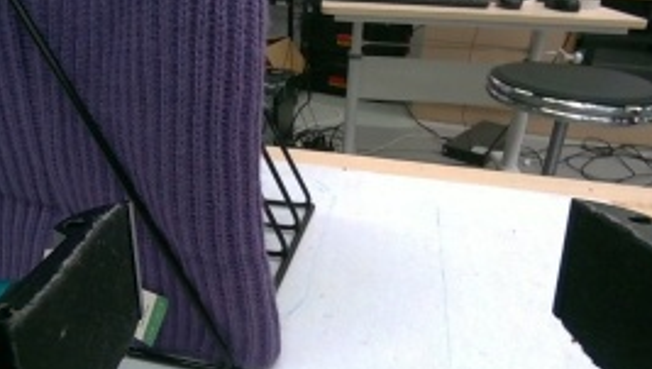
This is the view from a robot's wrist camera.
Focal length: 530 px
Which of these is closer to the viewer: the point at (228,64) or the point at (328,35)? Closer: the point at (228,64)
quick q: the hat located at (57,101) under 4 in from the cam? No.
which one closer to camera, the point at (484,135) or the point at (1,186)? The nearer one is the point at (1,186).
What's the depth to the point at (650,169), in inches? That's 87.1 in.
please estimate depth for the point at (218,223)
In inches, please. About 7.5 in from the camera.
